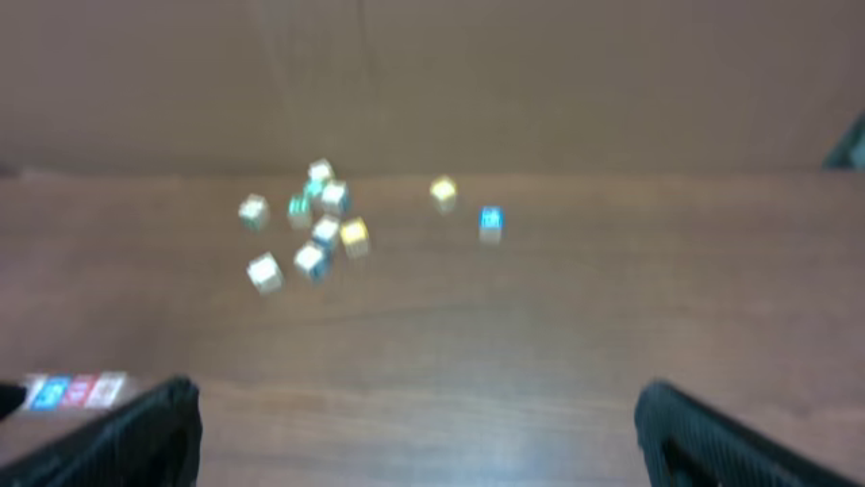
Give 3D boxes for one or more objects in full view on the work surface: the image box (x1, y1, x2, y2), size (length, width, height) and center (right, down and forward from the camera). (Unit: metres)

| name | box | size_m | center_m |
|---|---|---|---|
| small white cube | [247, 253, 284, 294] | [0.037, 0.035, 0.032] | [-0.221, 0.043, 0.582] |
| small white cube | [295, 242, 330, 281] | [0.037, 0.036, 0.031] | [-0.160, 0.028, 0.588] |
| small yellow cube | [341, 218, 369, 258] | [0.034, 0.033, 0.034] | [-0.106, -0.006, 0.611] |
| small blue cube | [480, 207, 504, 244] | [0.037, 0.028, 0.027] | [0.082, -0.026, 0.612] |
| small white cube | [312, 215, 341, 253] | [0.038, 0.033, 0.034] | [-0.147, -0.010, 0.619] |
| small yellow cube | [430, 176, 457, 214] | [0.069, 0.035, 0.032] | [0.017, -0.086, 0.670] |

